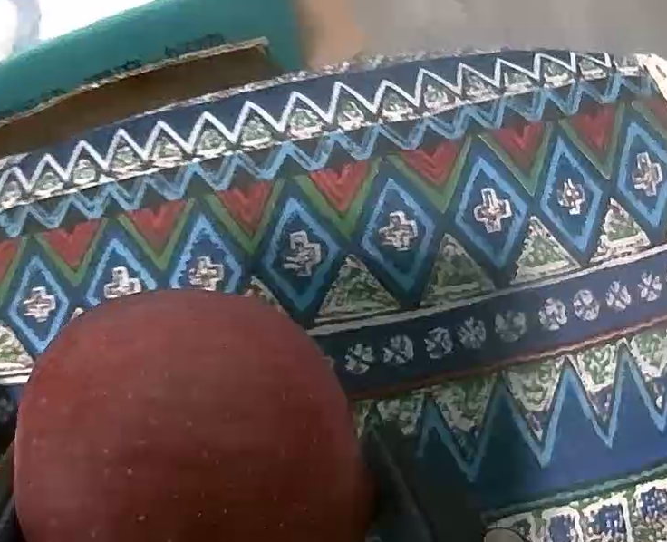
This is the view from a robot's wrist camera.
How much farther into the scene does point 643,334 lie than point 140,503?
A. 0.056 m
B. 0.238 m
C. 0.491 m
D. 0.116 m
D

From this vantage point, how far off is point 641,325?
A. 0.109 m
B. 0.186 m
C. 0.318 m
B

What is the depth value of point 327,236?
A. 0.784 m
B. 0.208 m
C. 1.522 m
D. 0.403 m
B

Tell me the distance between the camera and point 248,524.
A. 0.326 m
B. 0.199 m
C. 0.121 m
D. 0.074 m
D

How far off is point 594,101 from whoever took this picture?
A. 0.445 m
B. 0.204 m
C. 2.121 m
D. 0.972 m
B

